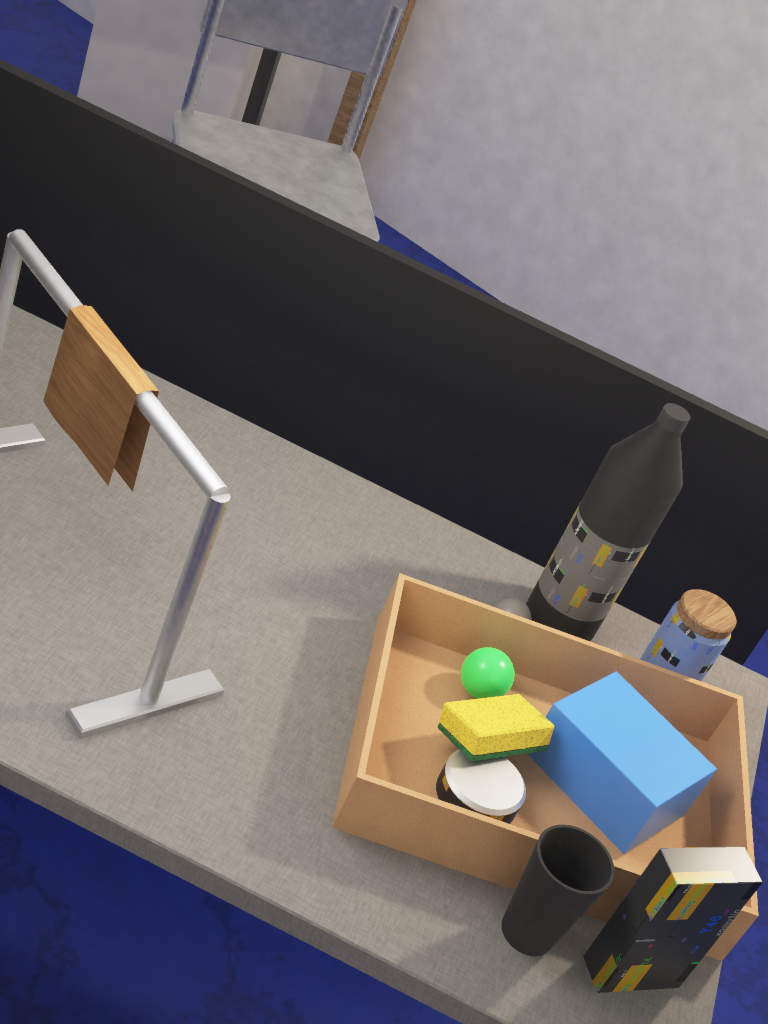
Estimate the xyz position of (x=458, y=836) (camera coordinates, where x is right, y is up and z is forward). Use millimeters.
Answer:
(69, -301, 1426)

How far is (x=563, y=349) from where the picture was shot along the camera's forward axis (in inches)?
76.25

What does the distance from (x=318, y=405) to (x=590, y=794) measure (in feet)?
2.486

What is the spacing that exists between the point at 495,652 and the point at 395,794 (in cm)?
26.2

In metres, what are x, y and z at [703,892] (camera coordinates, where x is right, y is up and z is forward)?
(0.275, -0.327, 1.320)

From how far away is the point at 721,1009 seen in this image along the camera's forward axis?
262.2 cm

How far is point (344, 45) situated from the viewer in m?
3.403

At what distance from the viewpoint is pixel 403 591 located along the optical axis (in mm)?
1643

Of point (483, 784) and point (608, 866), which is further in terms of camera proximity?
point (483, 784)

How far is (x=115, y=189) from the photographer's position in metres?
2.020

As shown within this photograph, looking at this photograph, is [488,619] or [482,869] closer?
[482,869]

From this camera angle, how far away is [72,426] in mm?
1461

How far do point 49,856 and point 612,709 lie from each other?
117.3 centimetres

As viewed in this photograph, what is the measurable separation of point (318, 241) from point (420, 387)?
23.4 centimetres

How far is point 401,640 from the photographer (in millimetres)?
1668

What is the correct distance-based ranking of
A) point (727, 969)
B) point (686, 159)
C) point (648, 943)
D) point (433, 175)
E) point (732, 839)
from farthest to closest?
point (433, 175) → point (686, 159) → point (727, 969) → point (732, 839) → point (648, 943)

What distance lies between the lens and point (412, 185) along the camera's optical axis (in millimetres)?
4273
